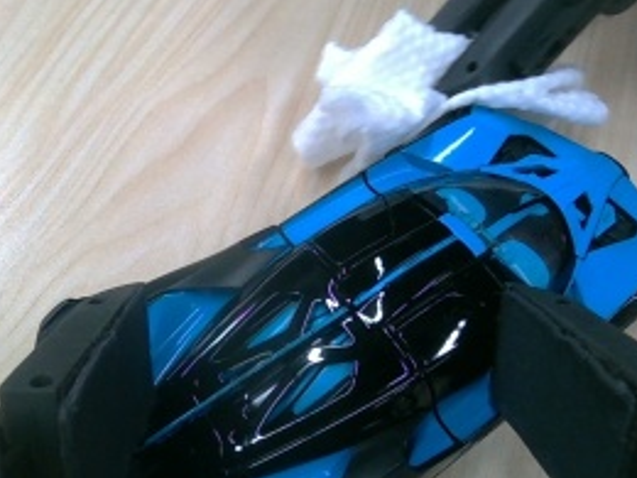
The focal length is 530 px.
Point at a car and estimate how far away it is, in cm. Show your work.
Pixel: (319, 329)
Edges: (250, 236), (439, 471)
Size in pixels = sqrt((439 - 250)^2 + (471 - 236)^2) = 302 px
Real size ≈ 5.5 cm
Depth = focal length * real size / size in pixels = 530 * 5.5 / 302 = 9.7 cm
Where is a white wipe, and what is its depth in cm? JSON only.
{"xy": [380, 101], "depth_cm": 13.7}
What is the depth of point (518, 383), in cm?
8.4
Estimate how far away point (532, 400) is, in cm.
8.0
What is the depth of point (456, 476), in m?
0.12
